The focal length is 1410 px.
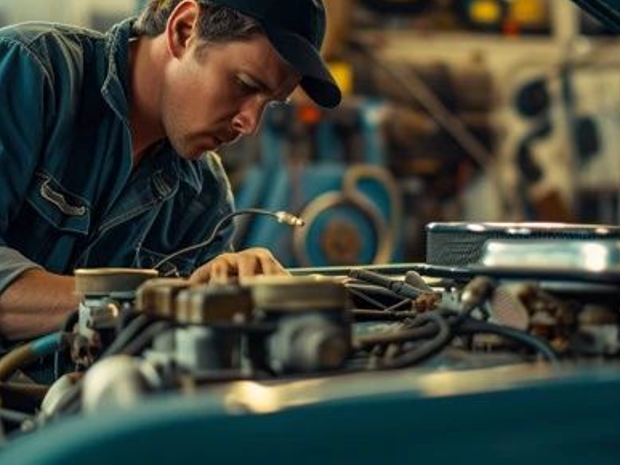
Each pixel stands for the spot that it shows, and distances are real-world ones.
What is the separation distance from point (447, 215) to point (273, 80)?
25.5 feet

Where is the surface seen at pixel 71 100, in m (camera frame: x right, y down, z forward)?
(-0.38, -0.21, 2.24)

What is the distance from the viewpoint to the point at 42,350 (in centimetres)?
176

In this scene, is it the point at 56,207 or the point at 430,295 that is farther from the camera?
the point at 56,207

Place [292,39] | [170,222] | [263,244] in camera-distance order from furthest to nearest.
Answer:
[263,244] → [170,222] → [292,39]

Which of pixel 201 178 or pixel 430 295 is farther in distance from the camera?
pixel 201 178

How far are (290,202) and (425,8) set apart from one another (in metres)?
2.47

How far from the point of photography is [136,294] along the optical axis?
5.21ft

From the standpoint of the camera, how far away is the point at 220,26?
7.48 ft

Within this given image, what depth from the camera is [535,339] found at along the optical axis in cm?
145

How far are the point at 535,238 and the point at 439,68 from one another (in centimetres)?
827

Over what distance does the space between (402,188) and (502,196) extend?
734 millimetres

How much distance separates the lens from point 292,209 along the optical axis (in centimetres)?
834

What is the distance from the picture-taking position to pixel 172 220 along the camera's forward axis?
2.65m

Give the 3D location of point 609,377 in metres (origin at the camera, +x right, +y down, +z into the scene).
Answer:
(0.23, 0.11, 1.09)

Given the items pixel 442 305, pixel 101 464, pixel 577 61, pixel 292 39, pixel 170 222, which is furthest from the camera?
pixel 577 61

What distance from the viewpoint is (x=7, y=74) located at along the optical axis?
217 centimetres

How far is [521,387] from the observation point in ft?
3.51

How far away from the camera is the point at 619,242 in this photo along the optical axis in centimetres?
145

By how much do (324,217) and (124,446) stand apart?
739 centimetres

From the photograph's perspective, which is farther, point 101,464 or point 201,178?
point 201,178

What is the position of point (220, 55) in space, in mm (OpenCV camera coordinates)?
(-146, -288, 2286)

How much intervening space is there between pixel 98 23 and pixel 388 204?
6.10 m
